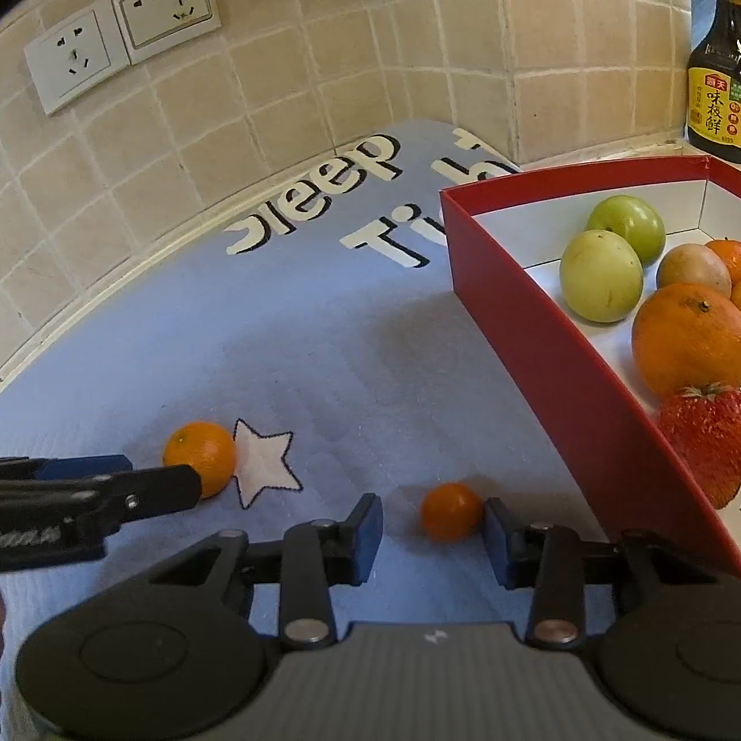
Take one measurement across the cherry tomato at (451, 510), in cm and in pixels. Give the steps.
Real size ≈ 2.2 cm
Endpoints: (451, 483), (451, 541)
Apparent size = 541 − 483 = 58 px
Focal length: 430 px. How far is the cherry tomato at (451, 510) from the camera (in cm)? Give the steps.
Distance = focal length × real size ÷ apparent size = 430 × 2.2 ÷ 58 = 16.3 cm
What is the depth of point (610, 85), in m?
0.27
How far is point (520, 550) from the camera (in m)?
0.10
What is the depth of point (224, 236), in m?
0.33
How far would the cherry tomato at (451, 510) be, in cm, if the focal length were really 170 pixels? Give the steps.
Distance = focal length × real size ÷ apparent size = 170 × 2.2 ÷ 58 = 6.4 cm
